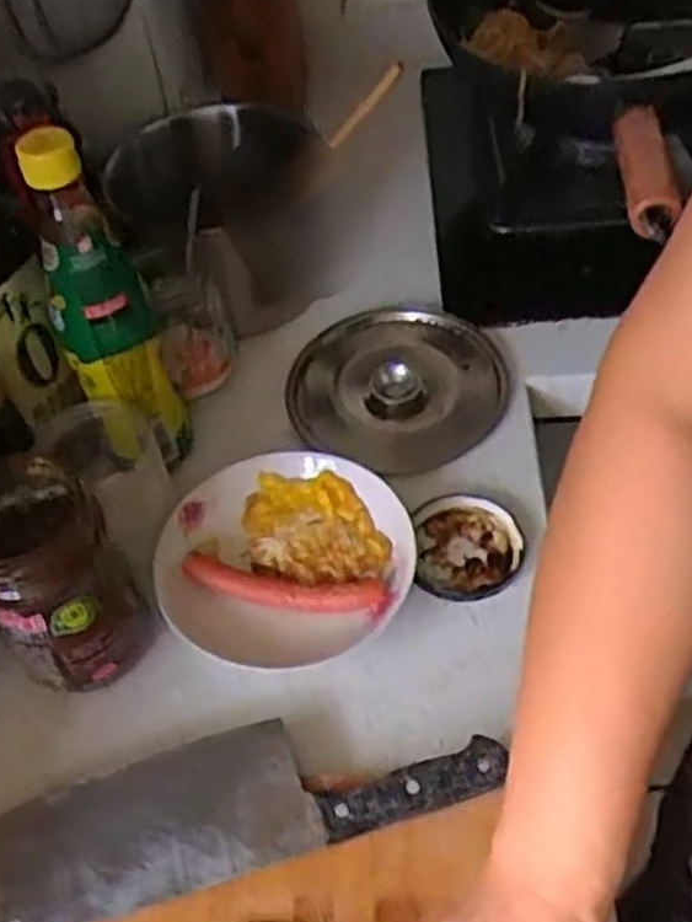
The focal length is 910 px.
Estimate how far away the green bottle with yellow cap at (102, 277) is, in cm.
61.5
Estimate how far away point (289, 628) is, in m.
0.591
